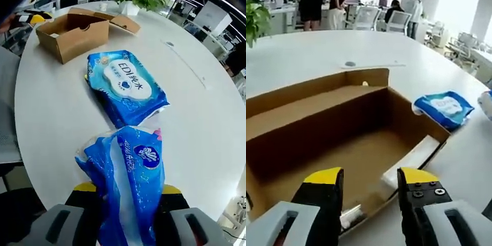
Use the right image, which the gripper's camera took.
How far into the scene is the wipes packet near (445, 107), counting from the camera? 36.0 cm
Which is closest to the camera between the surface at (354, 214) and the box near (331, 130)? the surface at (354, 214)
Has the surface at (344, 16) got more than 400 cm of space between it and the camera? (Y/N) N
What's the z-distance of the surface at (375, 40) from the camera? 81.7 cm
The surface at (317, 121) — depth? 22.5 cm
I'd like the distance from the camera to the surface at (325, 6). 220.8 cm
